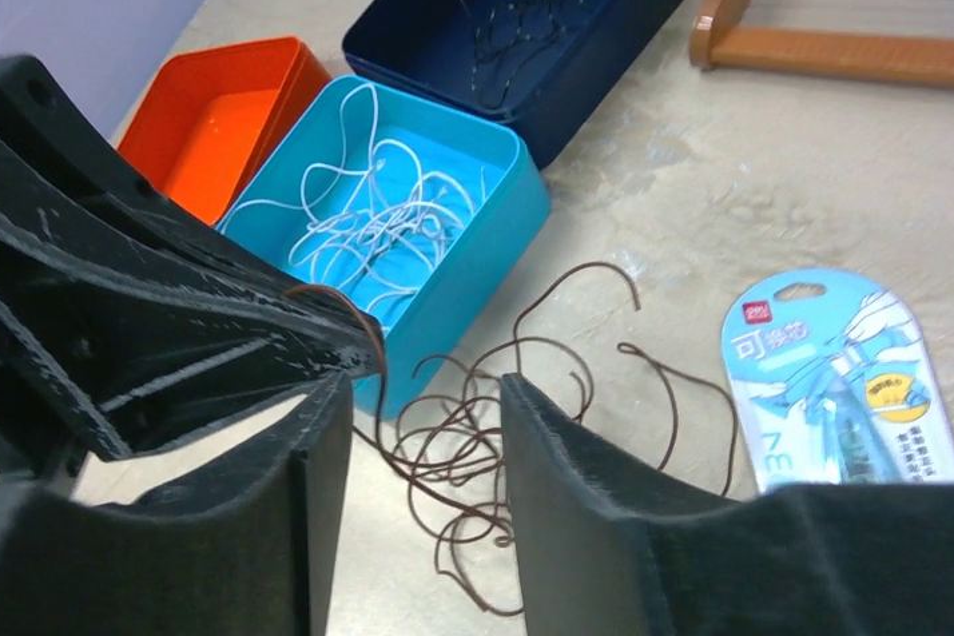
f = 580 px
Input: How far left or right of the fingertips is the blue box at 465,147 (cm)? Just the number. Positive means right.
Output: 2.5
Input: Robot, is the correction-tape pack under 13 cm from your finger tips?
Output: no
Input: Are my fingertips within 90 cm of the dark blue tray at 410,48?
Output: yes
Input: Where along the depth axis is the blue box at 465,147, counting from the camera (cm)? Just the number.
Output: 39.8
